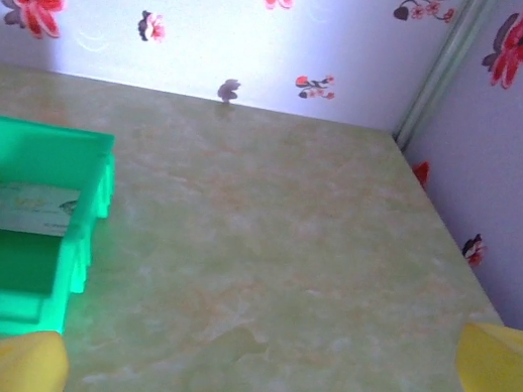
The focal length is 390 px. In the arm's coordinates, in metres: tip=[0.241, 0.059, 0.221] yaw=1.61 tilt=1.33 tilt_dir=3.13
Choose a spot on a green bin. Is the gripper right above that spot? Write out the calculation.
Green bin: at (81, 243)
Where the gripper would land: below the picture
Gap right in the picture ~ -0.101 m
Gap up in the picture ~ 0.148 m
Picture right, in the arm's axes = (cos(yaw), sin(yaw)) = (cos(1.61), sin(1.61)) = (-0.039, 0.999)
Picture up, in the arm's axes = (-sin(yaw), cos(yaw)) = (-0.999, -0.039)
Move = gap right * picture right + gap up * picture up = -0.101 * (-0.039, 0.999) + 0.148 * (-0.999, -0.039) = (-0.144, -0.107) m
New position = tip + move = (0.241, 0.059) + (-0.144, -0.107) = (0.097, -0.048) m
Length of the move = sqrt((-0.144)**2 + (-0.107)**2) = 0.179 m
Lined up (within 0.02 m)? 0.179 >= 0.02, so no
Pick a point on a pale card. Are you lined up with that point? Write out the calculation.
Pale card: at (24, 209)
Where the gripper would land: below the picture
Gap right in the picture ~ -0.180 m
Gap up in the picture ~ 0.221 m
Picture right, in the arm's axes = (cos(yaw), sin(yaw)) = (cos(1.61), sin(1.61)) = (-0.039, 0.999)
Picture up, in the arm's axes = (-sin(yaw), cos(yaw)) = (-0.999, -0.039)
Move = gap right * picture right + gap up * picture up = -0.180 * (-0.039, 0.999) + 0.221 * (-0.999, -0.039) = (-0.214, -0.188) m
New position = tip + move = (0.241, 0.059) + (-0.214, -0.188) = (0.027, -0.129) m
Length of the move = sqrt((-0.214)**2 + (-0.188)**2) = 0.285 m
Lined up (within 0.02 m)? 0.285 >= 0.02, so no
